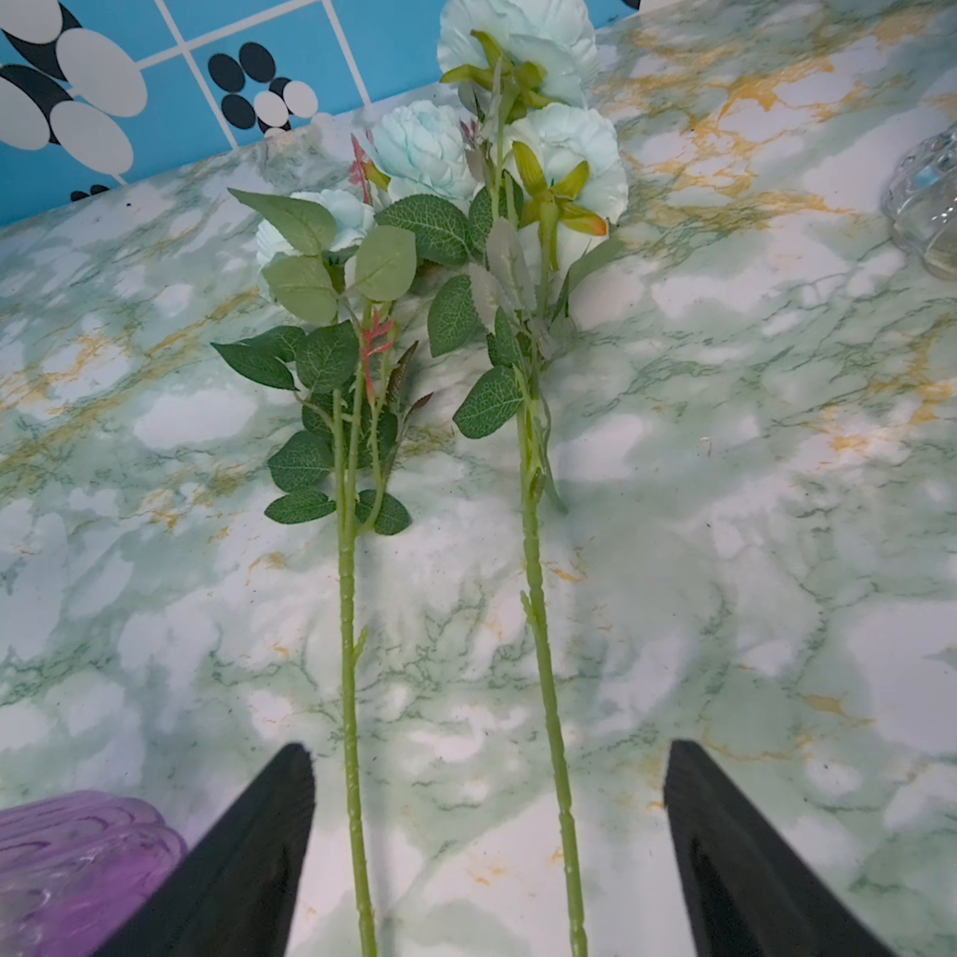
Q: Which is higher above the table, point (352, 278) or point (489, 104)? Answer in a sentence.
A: Point (489, 104) is higher.
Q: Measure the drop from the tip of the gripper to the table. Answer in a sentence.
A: I'd estimate 11.5cm.
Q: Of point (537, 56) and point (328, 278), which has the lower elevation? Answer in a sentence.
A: Point (328, 278) is lower.
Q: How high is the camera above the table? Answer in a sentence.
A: It's 22.0cm up.
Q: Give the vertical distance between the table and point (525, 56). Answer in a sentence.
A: It's 8.2cm up.
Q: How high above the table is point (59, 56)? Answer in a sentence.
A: Its height is 8.3cm.
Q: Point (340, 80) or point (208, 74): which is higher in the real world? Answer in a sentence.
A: Point (208, 74) is higher.
